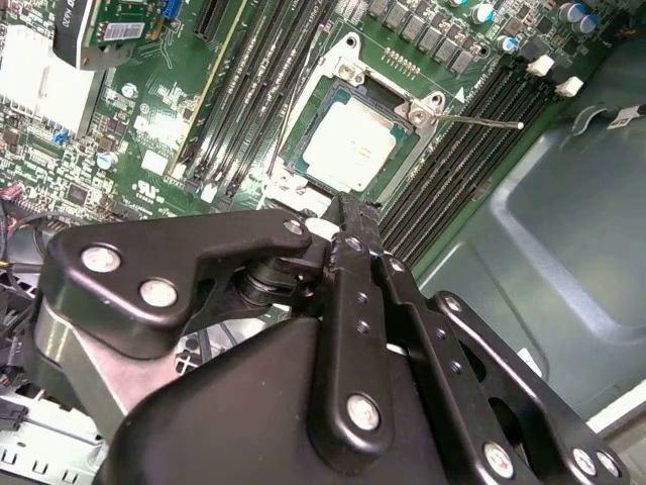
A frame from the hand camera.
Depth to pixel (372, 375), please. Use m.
Approximately 0.072 m.
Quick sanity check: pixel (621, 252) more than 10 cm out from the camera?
Yep.
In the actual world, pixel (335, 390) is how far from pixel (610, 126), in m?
Approximately 0.203 m.
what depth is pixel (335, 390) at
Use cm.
Approximately 6.4 cm.
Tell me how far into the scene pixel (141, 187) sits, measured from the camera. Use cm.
Approximately 25.0 cm.
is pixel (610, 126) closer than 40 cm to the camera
Yep.
